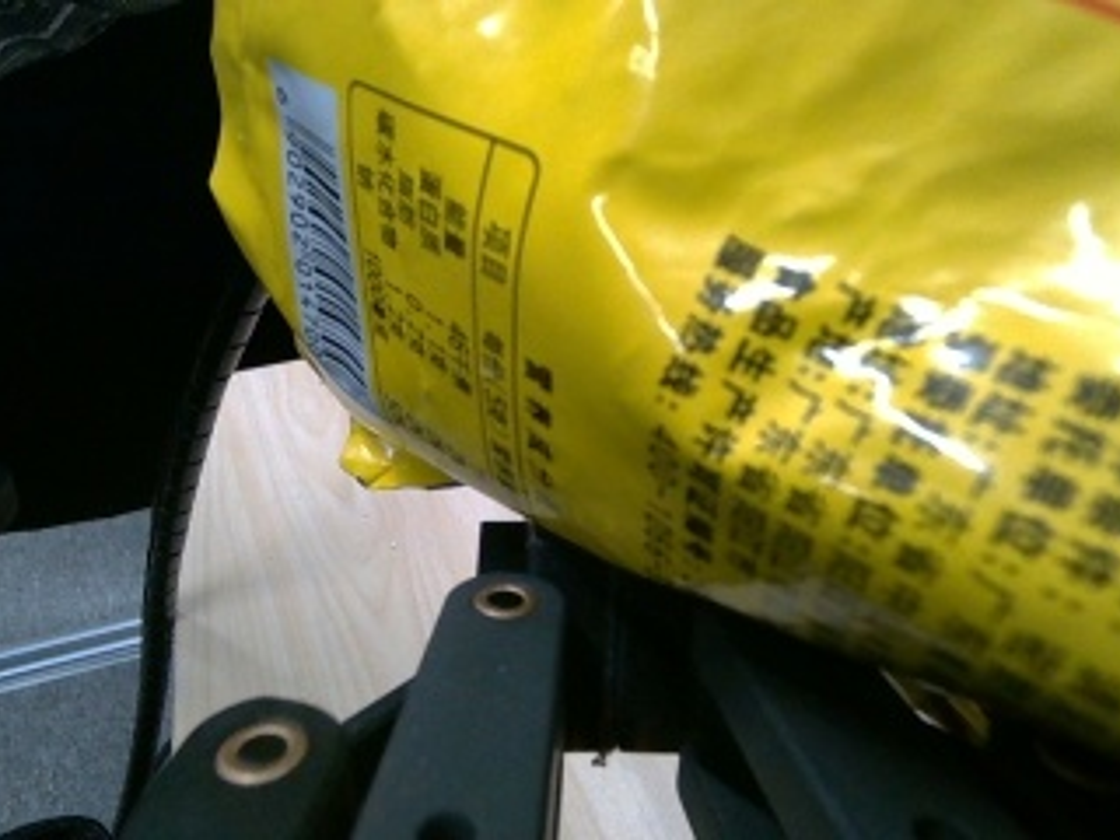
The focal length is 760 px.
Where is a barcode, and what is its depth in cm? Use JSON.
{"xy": [334, 330], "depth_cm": 9.4}
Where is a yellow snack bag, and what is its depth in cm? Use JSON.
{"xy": [771, 274], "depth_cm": 6.1}
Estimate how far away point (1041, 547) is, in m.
0.052
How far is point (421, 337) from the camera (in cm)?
8.3
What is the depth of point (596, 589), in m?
0.086
